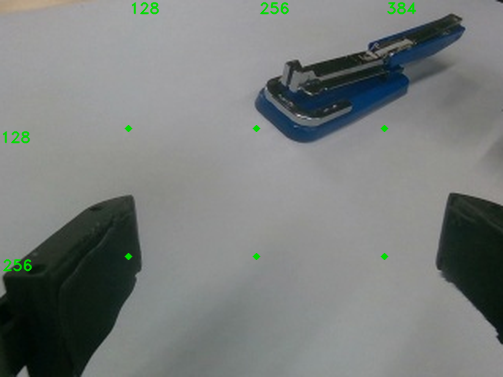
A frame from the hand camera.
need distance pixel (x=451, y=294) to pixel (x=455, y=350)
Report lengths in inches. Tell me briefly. 1 inch
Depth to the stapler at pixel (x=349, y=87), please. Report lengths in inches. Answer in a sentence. That's 10 inches.
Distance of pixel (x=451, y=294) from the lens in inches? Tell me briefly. Close to 7 inches.
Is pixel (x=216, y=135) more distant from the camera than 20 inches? Nope
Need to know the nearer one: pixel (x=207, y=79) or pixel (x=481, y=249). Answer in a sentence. Pixel (x=481, y=249) is closer to the camera.
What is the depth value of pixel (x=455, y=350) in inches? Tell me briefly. Depth: 6 inches.
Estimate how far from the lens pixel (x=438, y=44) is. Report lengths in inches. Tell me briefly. Close to 12 inches.
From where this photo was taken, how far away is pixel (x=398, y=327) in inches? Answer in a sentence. I'd say 6 inches.
